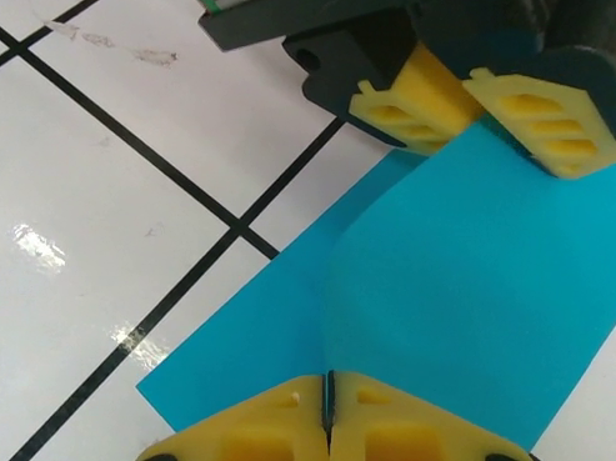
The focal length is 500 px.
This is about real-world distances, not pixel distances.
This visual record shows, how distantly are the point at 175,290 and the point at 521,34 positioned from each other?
0.12 m

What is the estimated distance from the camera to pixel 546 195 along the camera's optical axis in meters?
0.12

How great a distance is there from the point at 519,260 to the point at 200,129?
0.11 m

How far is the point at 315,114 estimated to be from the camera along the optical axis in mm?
178

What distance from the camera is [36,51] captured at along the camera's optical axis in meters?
0.17

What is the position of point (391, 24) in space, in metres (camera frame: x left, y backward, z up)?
(-0.017, -0.102, 0.043)

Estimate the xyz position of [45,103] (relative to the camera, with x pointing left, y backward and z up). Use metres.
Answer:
(0.087, -0.164, 0.042)

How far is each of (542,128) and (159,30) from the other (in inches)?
5.57

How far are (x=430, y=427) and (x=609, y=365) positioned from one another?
0.405ft

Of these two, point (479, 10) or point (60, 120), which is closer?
point (479, 10)

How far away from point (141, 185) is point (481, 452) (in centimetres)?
13.0

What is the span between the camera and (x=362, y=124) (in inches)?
4.99

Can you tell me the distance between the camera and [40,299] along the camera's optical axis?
0.14 m

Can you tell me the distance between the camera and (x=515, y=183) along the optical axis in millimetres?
124

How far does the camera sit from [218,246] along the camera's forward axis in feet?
0.51

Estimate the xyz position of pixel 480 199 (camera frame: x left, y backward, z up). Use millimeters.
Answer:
(-44, -126, 8)

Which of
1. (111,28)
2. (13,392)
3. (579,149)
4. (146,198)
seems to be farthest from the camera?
(111,28)

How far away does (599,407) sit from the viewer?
6.11 inches

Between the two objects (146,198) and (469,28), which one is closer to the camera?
(469,28)

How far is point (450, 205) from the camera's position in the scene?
0.13 meters

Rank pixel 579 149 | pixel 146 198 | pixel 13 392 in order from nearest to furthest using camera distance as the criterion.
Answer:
pixel 579 149, pixel 13 392, pixel 146 198

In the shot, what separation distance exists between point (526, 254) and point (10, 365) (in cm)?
14.0

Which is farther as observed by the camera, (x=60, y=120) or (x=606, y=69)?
(x=60, y=120)
